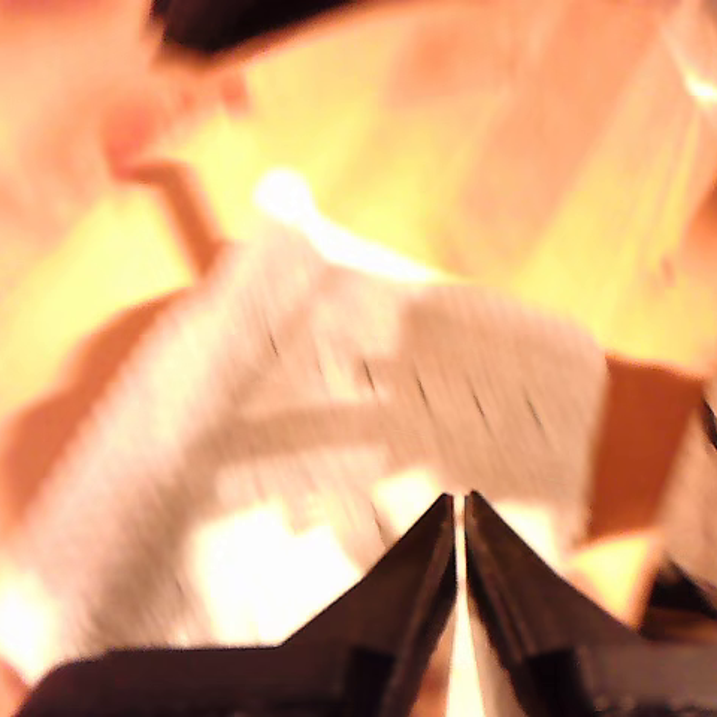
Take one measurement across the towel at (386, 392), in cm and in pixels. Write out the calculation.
Real size ≈ 20.5 cm
Opposite edges: (45, 484), (591, 338)
Apparent size = √((591 - 45)² + (484 - 338)²) = 565 px
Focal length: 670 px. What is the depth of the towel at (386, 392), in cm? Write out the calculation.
Depth = focal length × real size / apparent size = 670 × 20.5 / 565 = 24.3 cm
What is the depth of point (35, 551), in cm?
20.7
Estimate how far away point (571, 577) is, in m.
0.234
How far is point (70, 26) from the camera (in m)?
0.295
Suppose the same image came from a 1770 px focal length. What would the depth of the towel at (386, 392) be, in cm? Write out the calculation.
Depth = focal length × real size / apparent size = 1770 × 20.5 / 565 = 64.2 cm
